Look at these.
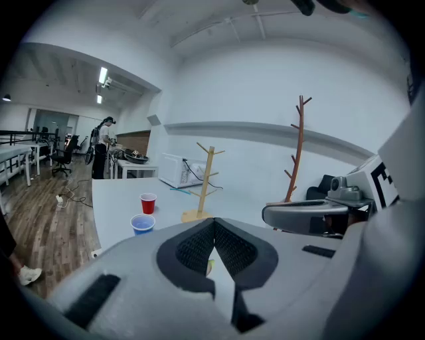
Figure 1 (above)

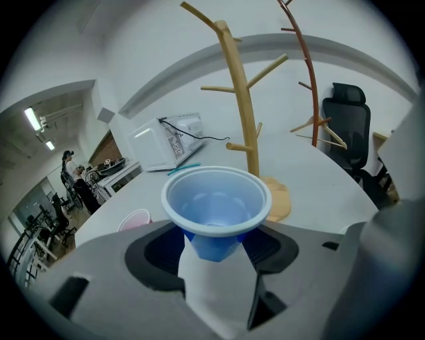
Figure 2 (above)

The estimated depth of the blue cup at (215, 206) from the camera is 98 mm.
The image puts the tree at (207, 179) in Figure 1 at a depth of 417 mm.
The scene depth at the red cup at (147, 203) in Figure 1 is 364 mm.
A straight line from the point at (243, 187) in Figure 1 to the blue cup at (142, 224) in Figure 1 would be 987 mm long.
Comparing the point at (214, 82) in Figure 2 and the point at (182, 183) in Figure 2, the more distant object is the point at (214, 82) in Figure 2.
